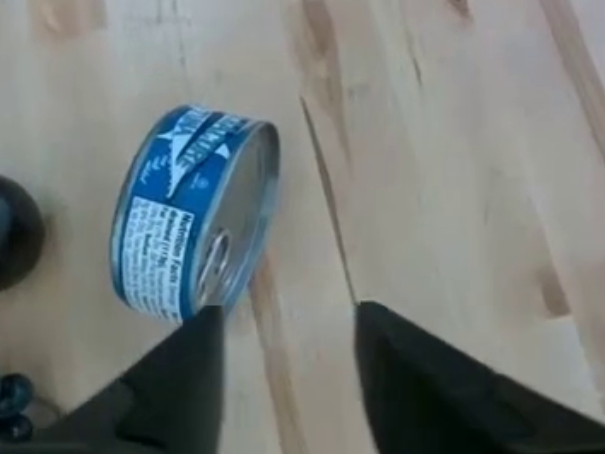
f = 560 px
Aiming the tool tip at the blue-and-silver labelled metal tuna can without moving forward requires 26 millimetres to the left and 8 millimetres up.
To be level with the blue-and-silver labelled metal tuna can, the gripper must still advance 75 millimetres.
